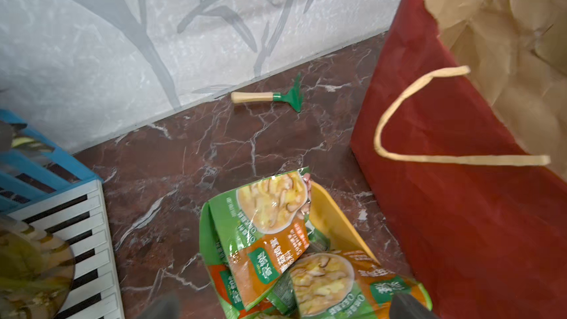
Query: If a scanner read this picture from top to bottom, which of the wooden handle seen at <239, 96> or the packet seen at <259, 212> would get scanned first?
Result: the wooden handle
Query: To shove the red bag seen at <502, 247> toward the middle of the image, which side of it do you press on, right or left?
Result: right
